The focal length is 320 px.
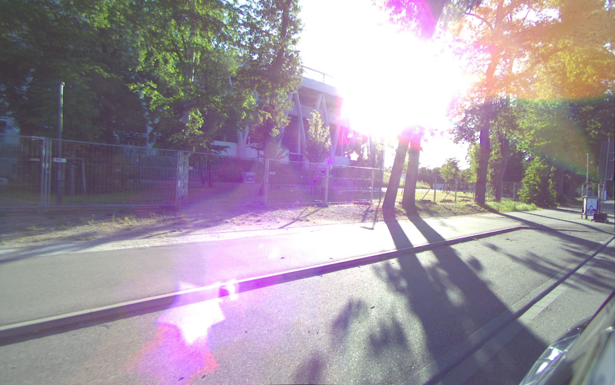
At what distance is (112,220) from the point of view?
802cm

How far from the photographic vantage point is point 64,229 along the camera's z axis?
21.9ft

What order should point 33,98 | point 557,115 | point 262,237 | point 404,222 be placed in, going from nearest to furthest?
point 262,237
point 404,222
point 33,98
point 557,115

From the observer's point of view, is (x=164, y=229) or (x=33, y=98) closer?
(x=164, y=229)

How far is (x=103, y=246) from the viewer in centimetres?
552

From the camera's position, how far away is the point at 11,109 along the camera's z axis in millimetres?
18665

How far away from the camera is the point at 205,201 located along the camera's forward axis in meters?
13.9

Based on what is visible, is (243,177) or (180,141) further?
(243,177)

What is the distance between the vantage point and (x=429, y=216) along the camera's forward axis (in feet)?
43.2

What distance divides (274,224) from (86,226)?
14.5ft

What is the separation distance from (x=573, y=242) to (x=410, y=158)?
25.1ft

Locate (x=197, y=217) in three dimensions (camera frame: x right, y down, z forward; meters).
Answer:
(-3.07, 0.79, 9.26)

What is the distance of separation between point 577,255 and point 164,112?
15.3m

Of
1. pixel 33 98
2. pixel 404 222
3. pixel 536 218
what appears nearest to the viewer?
pixel 404 222

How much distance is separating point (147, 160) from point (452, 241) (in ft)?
148

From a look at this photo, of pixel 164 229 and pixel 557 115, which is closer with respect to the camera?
pixel 164 229

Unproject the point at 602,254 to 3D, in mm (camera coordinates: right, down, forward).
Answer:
(7384, 1561, 7865)

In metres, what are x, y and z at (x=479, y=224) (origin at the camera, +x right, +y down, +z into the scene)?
(6.36, 1.23, 11.47)

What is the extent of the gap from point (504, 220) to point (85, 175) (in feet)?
68.9

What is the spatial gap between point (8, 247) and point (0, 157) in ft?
126

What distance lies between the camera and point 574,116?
85.9ft

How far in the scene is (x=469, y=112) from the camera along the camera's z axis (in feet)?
71.3

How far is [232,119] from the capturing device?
15.7m
